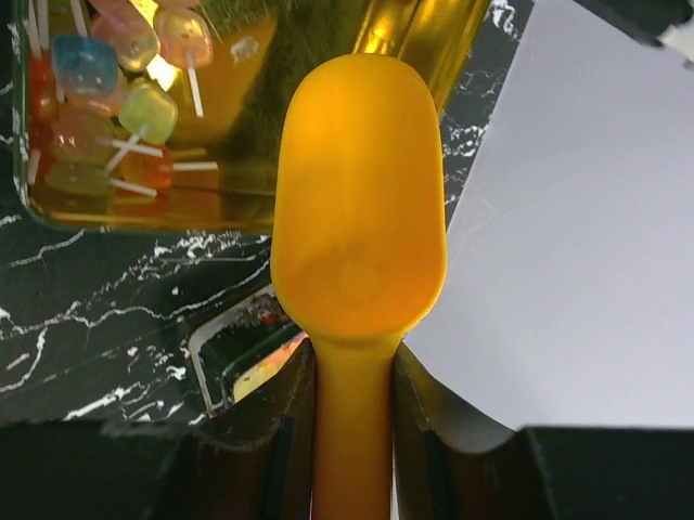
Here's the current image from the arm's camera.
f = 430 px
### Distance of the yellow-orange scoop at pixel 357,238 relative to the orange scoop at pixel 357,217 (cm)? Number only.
0.6

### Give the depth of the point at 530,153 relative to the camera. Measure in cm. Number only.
50.1

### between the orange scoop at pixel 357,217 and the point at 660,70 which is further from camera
point at 660,70

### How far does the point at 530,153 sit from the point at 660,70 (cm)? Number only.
14.1

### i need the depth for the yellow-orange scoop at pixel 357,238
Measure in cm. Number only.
11.3

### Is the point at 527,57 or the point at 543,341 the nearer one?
point at 527,57

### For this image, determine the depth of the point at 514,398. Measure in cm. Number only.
64.3

